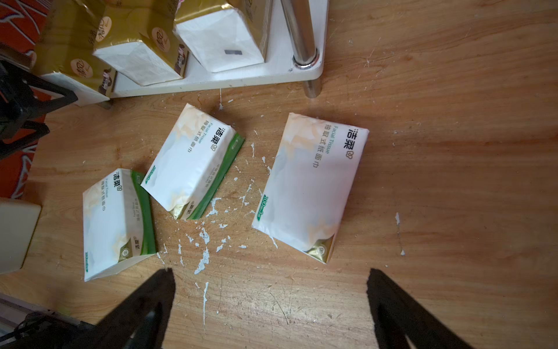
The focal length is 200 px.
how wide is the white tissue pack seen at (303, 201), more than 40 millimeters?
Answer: yes
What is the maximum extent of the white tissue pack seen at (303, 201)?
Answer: 129 millimeters
